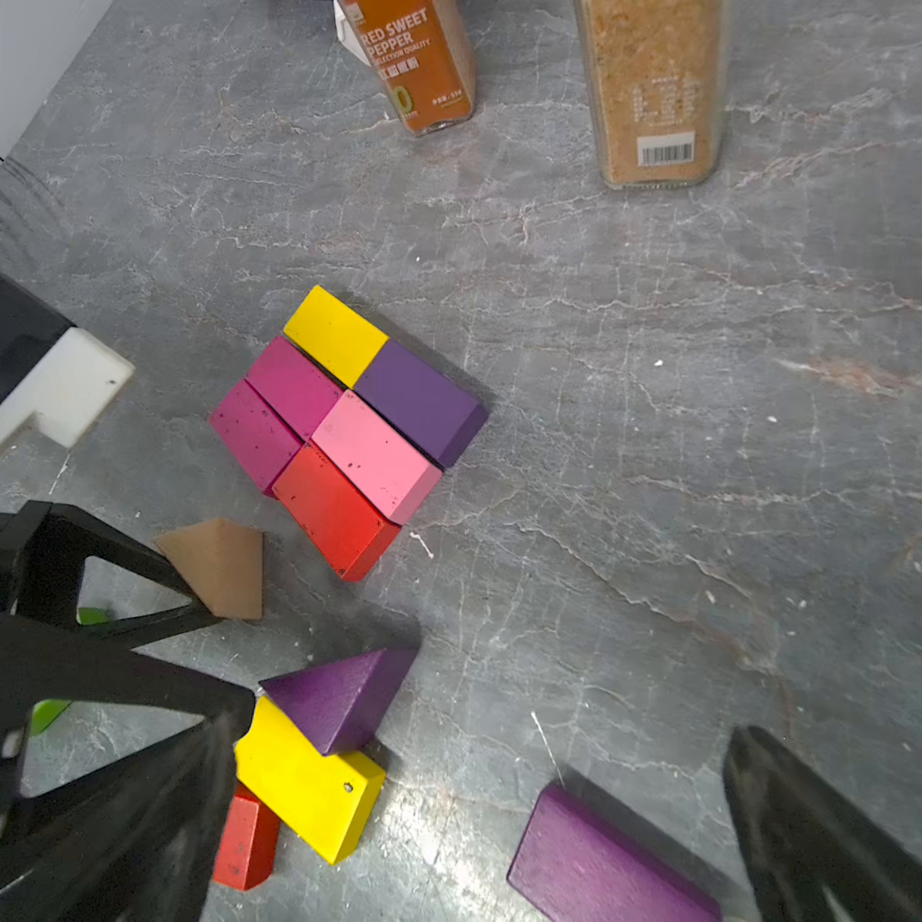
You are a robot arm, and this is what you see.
Looking at the gripper, is the yellow brick seen at (327, 328) off to its left or its right? Tell me briefly.
Answer: Going by the photo, left.
Relative to where the hand is now, is the rectangle seen at (358, 439) left or right? Tell me briefly.
Answer: left
How deep is the rectangle seen at (358, 439) relative to the fingertips, in the gripper's pointing direction, in cm? No need to be exact. Tell me briefly.
Answer: That'd be 15 cm.
What vertical correction in the tool frame aligns the tool tip with the yellow brick seen at (327, 328), in cm? No need to be exact. Tell me briefly.
Answer: Approximately 3 cm up.
how much further does the gripper need to advance to be level with the slab seen at (425, 405)
In cm, please. No need to be exact. Tell me briefly.
Answer: I'd say 15 cm.
distance from camera to the yellow brick seen at (327, 328), in cm? No need to be exact. Tell me briefly.
Answer: Close to 26 cm.
does the gripper need to shift right to line up with the slab seen at (425, 405)
Answer: No
